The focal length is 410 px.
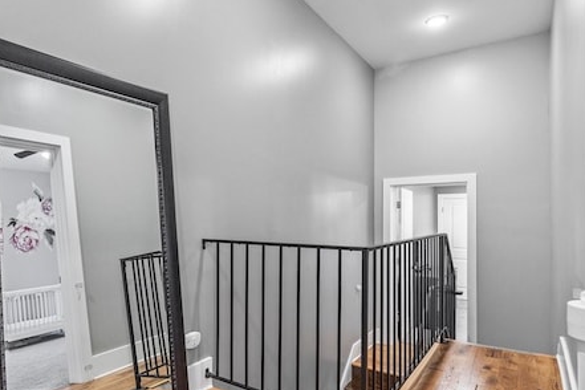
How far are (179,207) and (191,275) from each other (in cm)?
36

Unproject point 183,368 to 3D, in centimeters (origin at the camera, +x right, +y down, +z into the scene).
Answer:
(-51, 80, 181)

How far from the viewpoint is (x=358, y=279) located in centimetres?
423

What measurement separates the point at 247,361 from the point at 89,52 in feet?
5.93

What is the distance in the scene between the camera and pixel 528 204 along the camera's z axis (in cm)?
414

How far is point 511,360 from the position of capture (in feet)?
9.93

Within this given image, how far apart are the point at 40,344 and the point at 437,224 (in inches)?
263

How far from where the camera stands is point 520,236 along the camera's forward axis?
416 cm

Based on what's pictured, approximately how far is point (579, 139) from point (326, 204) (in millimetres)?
2081

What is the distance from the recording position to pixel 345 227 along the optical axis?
4.10 meters

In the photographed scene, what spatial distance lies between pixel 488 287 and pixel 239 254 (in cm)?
292

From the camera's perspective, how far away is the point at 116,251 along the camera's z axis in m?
1.61

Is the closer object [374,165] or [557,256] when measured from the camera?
[557,256]

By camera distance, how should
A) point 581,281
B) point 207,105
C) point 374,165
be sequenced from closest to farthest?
point 581,281 < point 207,105 < point 374,165

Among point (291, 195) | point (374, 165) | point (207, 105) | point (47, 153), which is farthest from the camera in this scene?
point (374, 165)

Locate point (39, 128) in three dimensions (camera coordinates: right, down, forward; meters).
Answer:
(-0.92, -0.24, 1.40)

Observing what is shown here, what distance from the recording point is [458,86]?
14.6 feet

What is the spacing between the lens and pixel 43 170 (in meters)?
1.39

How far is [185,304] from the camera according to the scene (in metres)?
2.02

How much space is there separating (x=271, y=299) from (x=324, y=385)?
113 centimetres

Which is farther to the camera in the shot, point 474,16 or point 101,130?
point 474,16

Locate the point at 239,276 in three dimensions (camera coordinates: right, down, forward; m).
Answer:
(-0.33, 0.49, 2.42)
